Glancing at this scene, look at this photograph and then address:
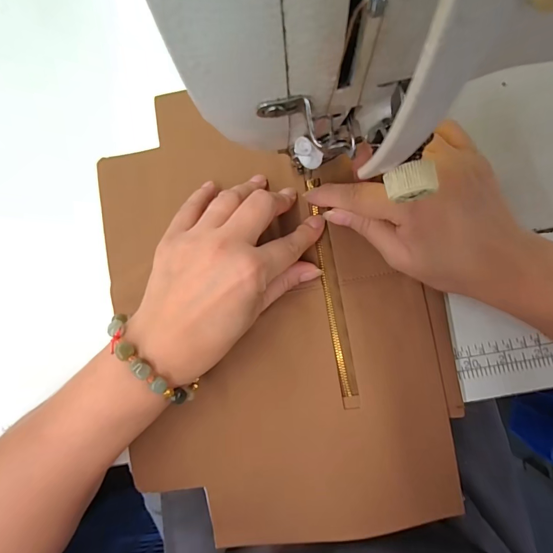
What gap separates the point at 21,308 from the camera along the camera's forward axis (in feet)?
1.366

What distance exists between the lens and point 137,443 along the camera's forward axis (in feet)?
0.859

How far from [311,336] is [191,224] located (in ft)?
0.393

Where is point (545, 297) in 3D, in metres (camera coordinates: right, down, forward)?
(0.164, 0.013, 0.206)

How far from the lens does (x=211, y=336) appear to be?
0.204 meters

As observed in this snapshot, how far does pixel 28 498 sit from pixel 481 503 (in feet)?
1.421

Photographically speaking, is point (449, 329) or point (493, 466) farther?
point (493, 466)

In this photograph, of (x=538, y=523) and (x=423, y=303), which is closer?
(x=423, y=303)

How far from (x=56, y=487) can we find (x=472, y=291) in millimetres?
282

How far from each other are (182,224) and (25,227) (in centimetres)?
30.5

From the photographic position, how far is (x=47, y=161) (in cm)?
42.7

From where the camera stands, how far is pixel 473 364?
0.251 metres

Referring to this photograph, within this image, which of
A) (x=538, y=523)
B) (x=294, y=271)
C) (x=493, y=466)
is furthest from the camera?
(x=538, y=523)

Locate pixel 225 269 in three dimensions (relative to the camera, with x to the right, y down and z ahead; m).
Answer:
(-0.030, -0.004, 0.199)

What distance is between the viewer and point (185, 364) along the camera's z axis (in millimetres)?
207

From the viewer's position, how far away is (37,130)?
413 mm

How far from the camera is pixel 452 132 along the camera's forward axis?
221 millimetres

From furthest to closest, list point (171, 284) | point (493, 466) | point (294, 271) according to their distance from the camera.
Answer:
point (493, 466), point (294, 271), point (171, 284)

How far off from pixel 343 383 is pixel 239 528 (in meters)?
0.134

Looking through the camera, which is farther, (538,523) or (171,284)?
(538,523)

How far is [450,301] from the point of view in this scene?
0.255m

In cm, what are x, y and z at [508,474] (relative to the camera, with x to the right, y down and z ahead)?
(27.4, 23.3, 40.2)

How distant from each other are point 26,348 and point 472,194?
0.505 metres
